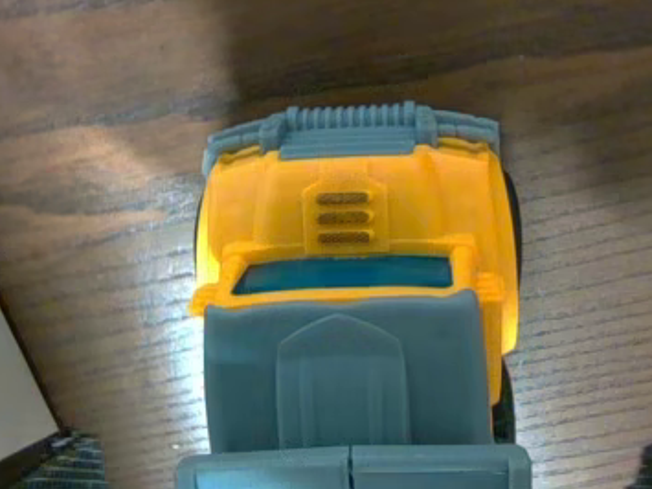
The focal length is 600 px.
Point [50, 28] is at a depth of 137 mm.
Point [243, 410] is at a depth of 81 mm.
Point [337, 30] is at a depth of 131 mm.
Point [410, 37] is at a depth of 130 mm.
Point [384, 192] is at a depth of 94 mm.
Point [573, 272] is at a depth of 141 mm.
